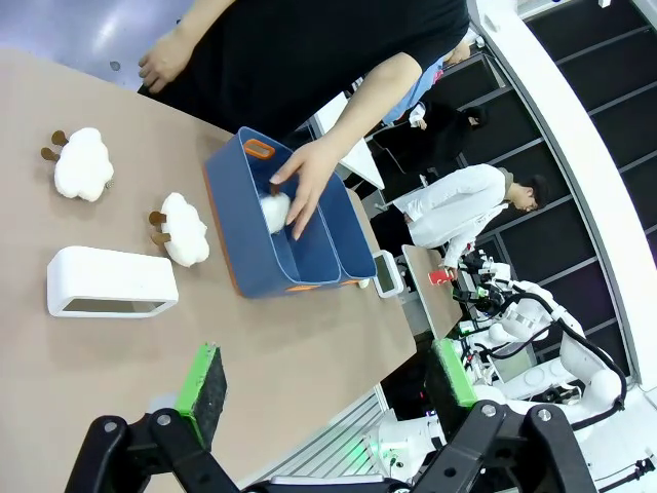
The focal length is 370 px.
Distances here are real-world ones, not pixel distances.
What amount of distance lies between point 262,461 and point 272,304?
0.27 metres

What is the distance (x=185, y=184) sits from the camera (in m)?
0.55

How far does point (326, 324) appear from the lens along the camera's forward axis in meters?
0.76

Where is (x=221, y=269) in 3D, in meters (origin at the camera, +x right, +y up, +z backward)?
(-0.161, -0.026, -0.546)

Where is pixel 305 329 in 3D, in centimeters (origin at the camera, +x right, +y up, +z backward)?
(-4.2, -14.3, -67.8)

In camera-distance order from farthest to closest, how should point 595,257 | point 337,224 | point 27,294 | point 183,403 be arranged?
point 595,257, point 337,224, point 27,294, point 183,403

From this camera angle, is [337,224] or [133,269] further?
[337,224]

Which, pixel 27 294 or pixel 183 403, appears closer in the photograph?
pixel 183 403

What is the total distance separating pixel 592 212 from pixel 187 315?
4456 millimetres

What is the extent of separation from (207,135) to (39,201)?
0.39 m

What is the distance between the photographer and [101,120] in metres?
0.43

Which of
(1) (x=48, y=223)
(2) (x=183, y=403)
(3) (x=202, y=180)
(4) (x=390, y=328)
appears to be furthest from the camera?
(4) (x=390, y=328)

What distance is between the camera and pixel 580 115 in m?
3.62

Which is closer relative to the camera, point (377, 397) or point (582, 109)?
point (377, 397)

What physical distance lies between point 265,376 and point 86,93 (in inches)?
19.43

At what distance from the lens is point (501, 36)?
4178mm

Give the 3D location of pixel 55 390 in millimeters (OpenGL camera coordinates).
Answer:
(-254, -129, -264)

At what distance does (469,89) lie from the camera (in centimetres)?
456.5

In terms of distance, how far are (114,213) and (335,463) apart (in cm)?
73.7

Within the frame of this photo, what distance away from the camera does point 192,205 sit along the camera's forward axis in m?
0.49

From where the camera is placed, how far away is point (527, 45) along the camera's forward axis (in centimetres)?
399.9

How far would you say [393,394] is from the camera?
2.13m

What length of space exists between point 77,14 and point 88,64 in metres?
0.42
